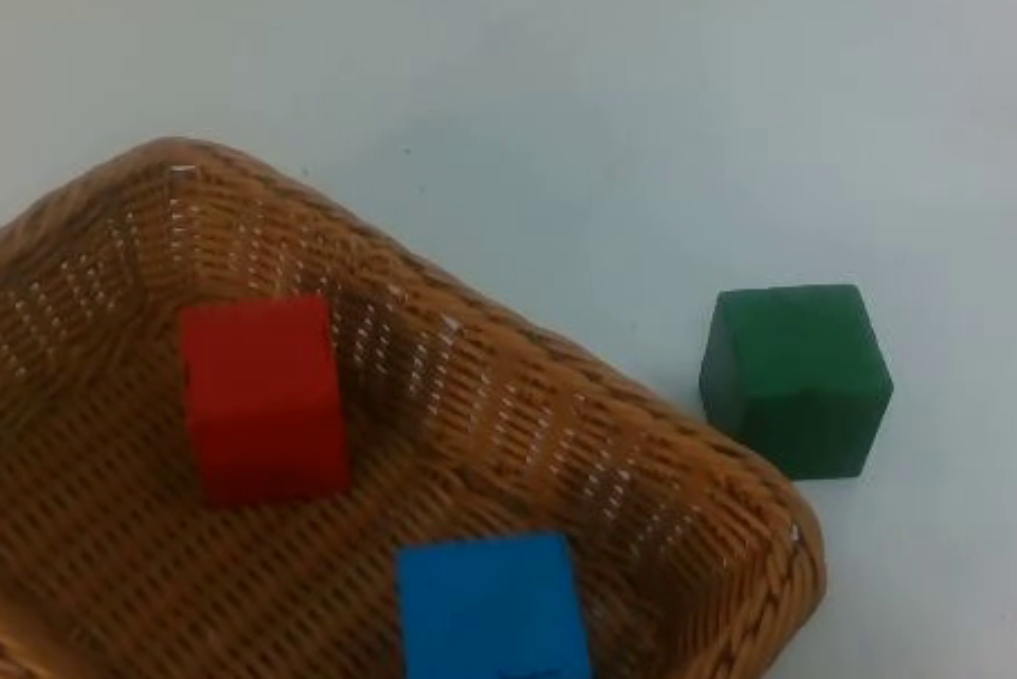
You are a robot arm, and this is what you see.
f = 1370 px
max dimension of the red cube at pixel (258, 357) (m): 0.067
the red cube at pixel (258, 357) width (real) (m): 0.048
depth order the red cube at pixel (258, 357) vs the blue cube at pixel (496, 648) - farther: red cube
